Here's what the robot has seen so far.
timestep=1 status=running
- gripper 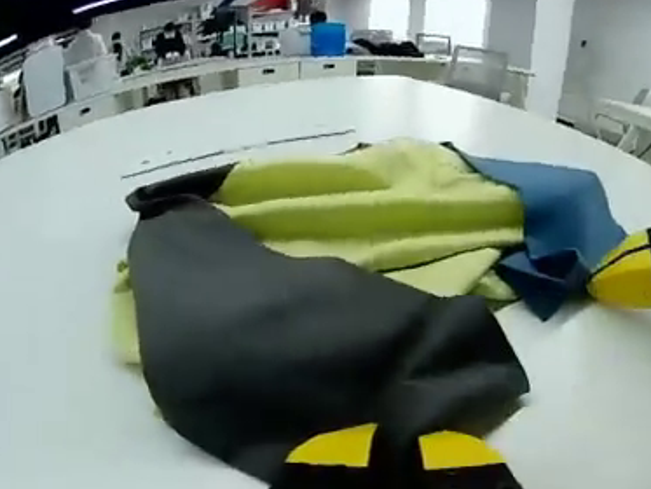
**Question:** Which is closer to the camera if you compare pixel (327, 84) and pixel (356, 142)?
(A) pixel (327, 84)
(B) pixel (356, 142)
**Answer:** (B) pixel (356, 142)

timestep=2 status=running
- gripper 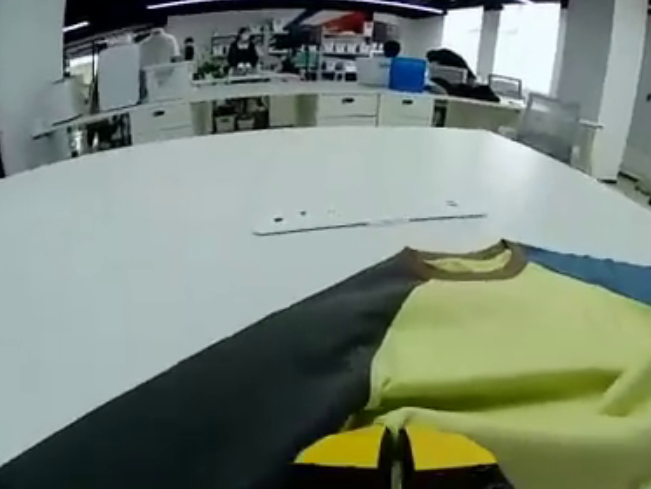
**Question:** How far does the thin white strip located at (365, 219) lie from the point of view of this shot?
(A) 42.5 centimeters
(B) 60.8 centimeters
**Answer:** (A) 42.5 centimeters

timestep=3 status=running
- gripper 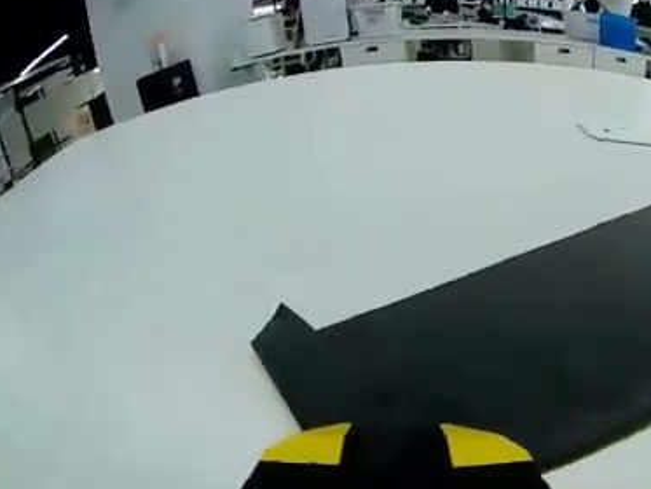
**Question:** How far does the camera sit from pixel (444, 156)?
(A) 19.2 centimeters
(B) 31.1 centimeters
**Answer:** (B) 31.1 centimeters

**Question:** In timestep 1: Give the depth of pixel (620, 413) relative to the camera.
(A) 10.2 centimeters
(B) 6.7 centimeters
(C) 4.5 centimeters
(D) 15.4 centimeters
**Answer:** (A) 10.2 centimeters

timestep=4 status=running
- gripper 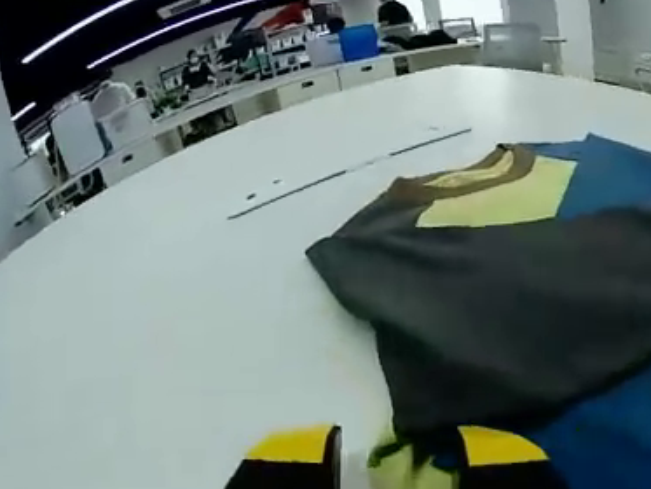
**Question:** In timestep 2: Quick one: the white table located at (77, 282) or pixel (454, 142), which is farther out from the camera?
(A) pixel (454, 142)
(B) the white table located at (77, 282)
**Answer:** (A) pixel (454, 142)

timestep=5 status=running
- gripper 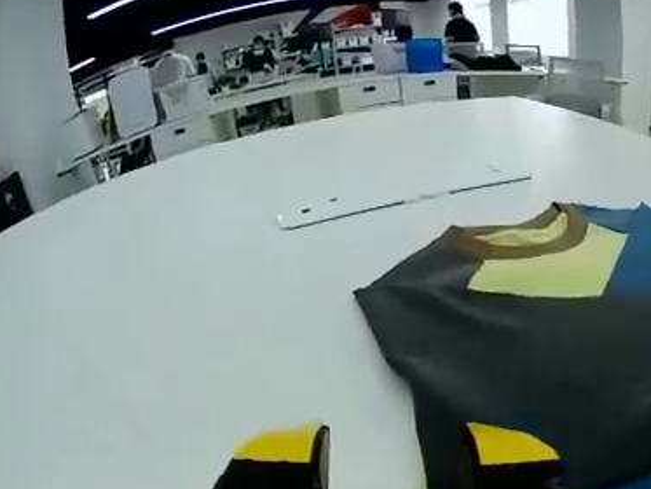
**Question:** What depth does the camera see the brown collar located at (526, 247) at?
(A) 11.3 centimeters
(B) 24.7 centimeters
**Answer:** (B) 24.7 centimeters

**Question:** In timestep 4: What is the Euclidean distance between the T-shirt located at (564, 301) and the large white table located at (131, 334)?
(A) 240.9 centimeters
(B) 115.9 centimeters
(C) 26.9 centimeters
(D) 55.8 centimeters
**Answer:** (C) 26.9 centimeters

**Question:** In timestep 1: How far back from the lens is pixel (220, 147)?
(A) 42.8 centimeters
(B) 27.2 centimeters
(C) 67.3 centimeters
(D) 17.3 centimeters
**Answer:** (A) 42.8 centimeters

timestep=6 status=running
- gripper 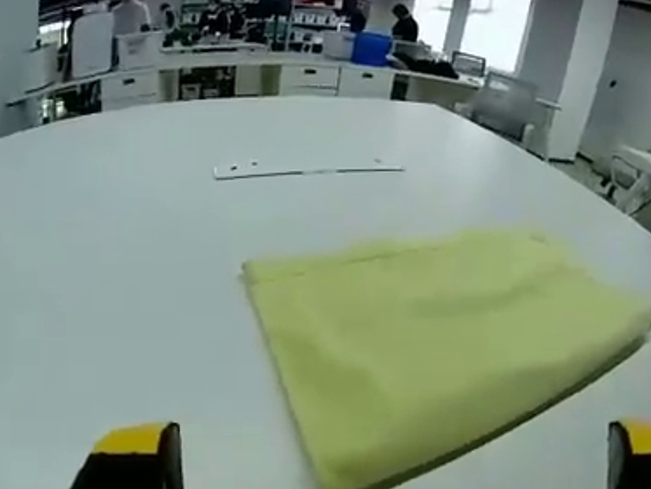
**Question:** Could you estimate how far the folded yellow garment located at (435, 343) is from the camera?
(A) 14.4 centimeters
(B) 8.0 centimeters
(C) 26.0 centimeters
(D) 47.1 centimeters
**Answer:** (C) 26.0 centimeters

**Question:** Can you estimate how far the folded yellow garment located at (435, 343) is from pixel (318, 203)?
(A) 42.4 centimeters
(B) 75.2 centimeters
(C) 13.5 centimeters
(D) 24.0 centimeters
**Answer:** (D) 24.0 centimeters

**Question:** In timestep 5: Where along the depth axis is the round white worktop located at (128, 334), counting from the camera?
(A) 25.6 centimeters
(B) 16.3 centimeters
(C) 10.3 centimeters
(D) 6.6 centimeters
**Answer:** (A) 25.6 centimeters

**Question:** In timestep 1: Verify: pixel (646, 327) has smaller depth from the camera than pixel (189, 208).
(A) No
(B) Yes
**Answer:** (B) Yes

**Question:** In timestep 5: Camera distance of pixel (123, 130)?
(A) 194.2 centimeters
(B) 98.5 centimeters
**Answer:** (A) 194.2 centimeters

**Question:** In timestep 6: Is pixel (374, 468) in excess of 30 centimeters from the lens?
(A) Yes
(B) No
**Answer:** (B) No

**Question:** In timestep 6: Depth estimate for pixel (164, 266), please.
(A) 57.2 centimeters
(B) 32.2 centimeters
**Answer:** (B) 32.2 centimeters

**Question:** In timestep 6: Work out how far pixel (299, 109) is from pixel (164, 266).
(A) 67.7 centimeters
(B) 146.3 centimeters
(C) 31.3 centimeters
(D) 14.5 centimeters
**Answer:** (A) 67.7 centimeters

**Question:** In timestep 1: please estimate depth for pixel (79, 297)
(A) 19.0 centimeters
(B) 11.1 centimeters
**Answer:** (A) 19.0 centimeters

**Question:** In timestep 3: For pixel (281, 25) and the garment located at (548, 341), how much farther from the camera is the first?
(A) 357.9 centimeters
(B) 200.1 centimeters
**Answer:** (B) 200.1 centimeters

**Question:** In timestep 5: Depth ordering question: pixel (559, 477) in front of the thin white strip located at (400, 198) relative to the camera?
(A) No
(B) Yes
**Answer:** (B) Yes

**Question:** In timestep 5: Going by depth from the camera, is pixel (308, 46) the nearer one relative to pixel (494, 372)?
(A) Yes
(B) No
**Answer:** (B) No

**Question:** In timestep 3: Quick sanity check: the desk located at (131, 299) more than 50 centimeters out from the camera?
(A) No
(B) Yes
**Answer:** (A) No

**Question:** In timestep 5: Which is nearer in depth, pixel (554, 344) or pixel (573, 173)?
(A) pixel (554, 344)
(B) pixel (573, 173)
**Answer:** (A) pixel (554, 344)

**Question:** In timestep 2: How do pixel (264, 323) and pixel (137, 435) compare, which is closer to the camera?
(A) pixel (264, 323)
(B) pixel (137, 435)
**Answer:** (B) pixel (137, 435)

